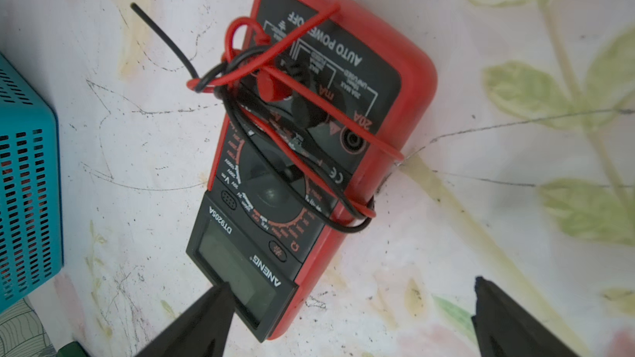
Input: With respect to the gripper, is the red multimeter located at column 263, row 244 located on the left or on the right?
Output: left
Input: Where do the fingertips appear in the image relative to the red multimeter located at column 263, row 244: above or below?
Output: below
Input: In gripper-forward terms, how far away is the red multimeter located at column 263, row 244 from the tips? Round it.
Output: 0.04 metres
